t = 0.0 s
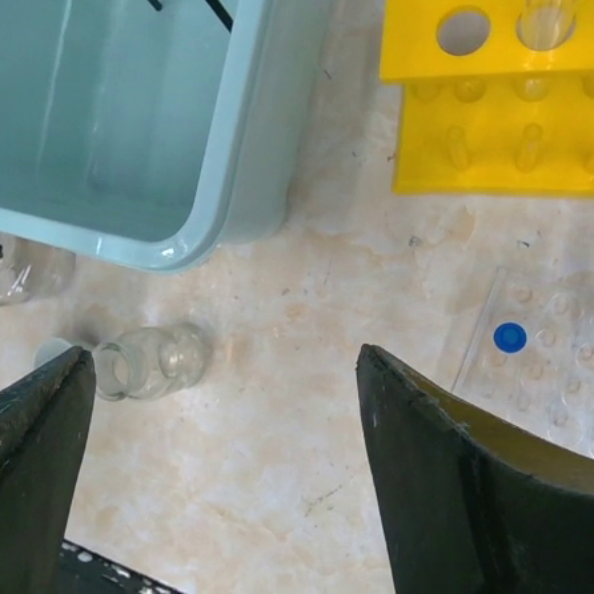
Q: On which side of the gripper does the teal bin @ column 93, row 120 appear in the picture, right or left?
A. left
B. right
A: A
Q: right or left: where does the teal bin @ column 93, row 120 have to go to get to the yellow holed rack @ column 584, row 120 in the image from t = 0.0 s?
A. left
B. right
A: B
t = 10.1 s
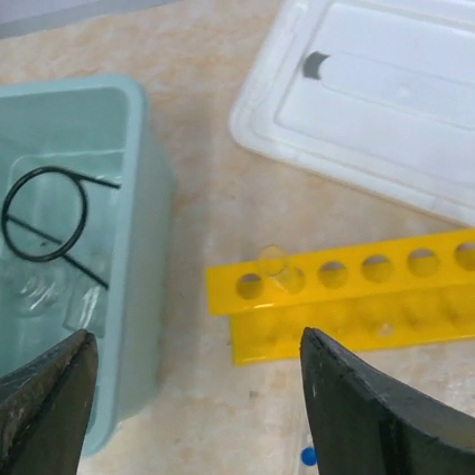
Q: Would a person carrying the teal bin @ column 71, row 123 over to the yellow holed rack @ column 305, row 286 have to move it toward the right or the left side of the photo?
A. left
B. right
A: B
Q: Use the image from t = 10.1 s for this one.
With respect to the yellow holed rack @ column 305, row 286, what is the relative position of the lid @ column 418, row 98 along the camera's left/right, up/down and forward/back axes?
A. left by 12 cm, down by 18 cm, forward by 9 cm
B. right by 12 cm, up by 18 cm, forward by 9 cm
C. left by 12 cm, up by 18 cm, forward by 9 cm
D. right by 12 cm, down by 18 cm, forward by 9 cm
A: B
